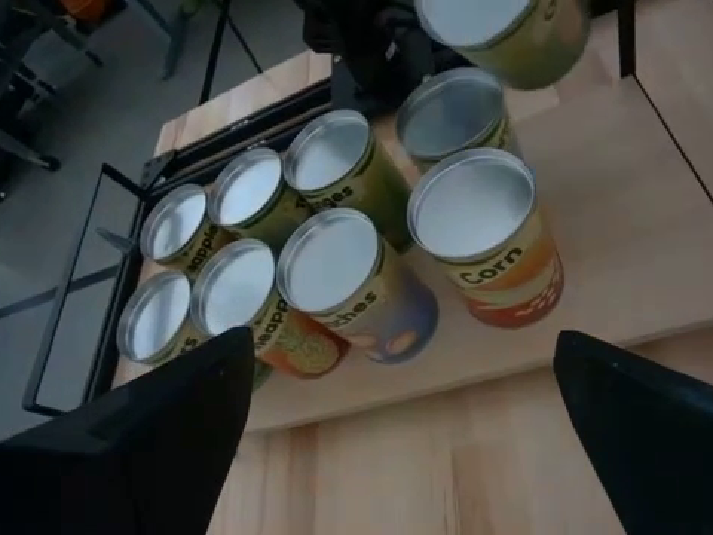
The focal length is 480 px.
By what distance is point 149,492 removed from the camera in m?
0.064

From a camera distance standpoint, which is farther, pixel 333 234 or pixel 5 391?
pixel 5 391

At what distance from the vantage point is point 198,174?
0.649 metres

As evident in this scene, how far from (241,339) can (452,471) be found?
0.275 metres

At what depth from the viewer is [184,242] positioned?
35.5 centimetres

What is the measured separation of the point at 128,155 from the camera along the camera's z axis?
9.461ft

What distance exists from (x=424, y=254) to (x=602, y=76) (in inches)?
9.45

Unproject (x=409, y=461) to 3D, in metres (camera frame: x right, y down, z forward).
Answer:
(0.038, 0.140, 0.344)

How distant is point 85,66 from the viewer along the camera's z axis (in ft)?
13.357

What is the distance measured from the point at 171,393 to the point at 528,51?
0.815 feet

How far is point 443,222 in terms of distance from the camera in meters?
0.254

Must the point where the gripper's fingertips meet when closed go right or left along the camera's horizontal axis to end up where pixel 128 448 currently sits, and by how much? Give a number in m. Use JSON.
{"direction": "left", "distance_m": 0.042}

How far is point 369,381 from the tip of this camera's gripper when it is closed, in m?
0.237

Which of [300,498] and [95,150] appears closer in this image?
[300,498]

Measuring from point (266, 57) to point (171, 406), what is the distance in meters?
2.846

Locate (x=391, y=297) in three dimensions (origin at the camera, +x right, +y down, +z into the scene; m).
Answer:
(0.021, 0.018, 0.281)

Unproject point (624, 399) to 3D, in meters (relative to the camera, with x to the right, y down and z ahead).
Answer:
(0.047, 0.023, 0.082)

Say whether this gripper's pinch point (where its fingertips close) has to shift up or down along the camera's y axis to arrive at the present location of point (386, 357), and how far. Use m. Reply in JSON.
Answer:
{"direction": "down", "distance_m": 0.039}

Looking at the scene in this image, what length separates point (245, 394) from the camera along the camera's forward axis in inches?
3.92

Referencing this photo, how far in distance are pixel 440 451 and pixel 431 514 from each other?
4.2 cm

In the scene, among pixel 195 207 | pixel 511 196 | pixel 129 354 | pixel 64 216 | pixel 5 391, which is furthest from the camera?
pixel 64 216

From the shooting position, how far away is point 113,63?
149.15 inches

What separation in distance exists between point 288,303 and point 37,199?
11.861 ft

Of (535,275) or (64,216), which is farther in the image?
(64,216)

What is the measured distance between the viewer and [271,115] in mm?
626

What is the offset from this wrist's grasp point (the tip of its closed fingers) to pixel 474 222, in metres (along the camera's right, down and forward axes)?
(0.046, -0.043, 0.135)

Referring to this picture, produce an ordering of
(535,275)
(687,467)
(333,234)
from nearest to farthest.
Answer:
(687,467) < (535,275) < (333,234)
